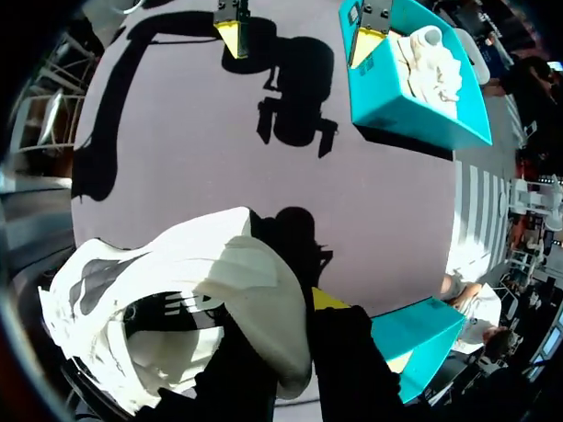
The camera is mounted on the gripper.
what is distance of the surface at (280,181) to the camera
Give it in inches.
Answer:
12.1 in
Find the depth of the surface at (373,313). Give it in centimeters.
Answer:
36.1 cm
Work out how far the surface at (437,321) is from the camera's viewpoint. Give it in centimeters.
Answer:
27.6 cm
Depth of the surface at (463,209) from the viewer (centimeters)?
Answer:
129.1 cm
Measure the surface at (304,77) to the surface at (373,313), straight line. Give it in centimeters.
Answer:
51.0 cm
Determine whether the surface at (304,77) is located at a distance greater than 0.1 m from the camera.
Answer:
Yes
